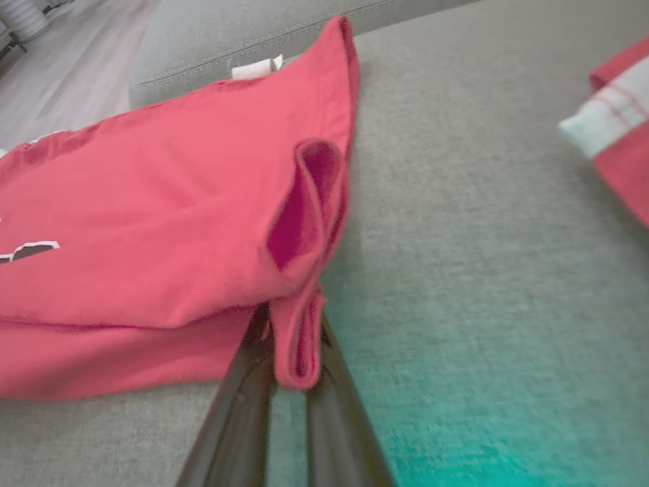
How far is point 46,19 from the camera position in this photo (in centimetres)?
239.2

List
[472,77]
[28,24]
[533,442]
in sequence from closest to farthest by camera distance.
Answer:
[533,442]
[472,77]
[28,24]

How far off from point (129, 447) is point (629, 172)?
162mm

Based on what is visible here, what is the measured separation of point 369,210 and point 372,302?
1.46 inches

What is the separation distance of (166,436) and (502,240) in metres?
0.12

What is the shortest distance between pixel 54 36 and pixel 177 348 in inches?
121.19

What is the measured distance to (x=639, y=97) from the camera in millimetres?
100

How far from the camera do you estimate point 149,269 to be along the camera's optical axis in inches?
4.44

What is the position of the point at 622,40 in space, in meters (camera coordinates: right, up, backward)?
(0.134, 0.091, -0.165)

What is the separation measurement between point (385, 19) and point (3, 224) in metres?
0.37

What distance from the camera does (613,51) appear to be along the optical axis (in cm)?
16.0

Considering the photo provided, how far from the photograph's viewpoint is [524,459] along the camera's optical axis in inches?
2.97

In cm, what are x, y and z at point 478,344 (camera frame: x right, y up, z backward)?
(4.1, -2.7, -9.2)

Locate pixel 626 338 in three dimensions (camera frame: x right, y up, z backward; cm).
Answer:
(7.5, -2.4, -8.7)

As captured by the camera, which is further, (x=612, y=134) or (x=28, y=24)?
(x=28, y=24)

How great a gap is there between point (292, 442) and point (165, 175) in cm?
13.5

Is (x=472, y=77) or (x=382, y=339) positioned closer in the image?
(x=382, y=339)

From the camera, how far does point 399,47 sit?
207 millimetres

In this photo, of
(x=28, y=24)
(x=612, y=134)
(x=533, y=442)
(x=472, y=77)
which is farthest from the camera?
(x=28, y=24)

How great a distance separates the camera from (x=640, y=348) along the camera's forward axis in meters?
0.09

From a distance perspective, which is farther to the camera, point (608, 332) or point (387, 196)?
point (387, 196)

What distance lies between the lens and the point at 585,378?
83 millimetres

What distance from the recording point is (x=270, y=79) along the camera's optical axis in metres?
0.20
